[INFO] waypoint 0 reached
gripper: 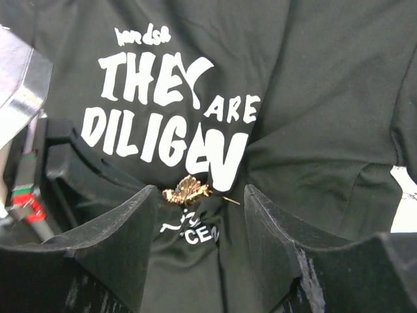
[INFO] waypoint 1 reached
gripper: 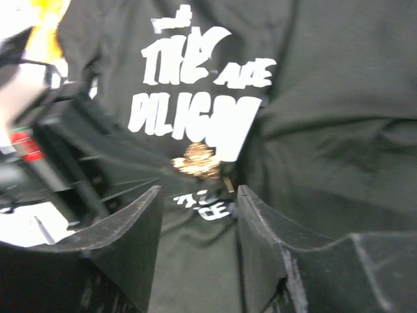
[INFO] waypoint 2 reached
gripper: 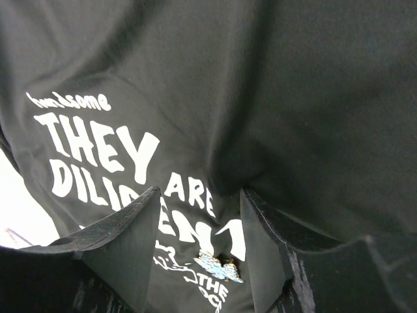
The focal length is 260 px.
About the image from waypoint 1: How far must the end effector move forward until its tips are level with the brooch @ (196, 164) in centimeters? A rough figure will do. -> 4 cm
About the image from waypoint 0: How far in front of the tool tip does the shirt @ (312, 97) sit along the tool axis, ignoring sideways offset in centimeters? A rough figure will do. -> 7 cm
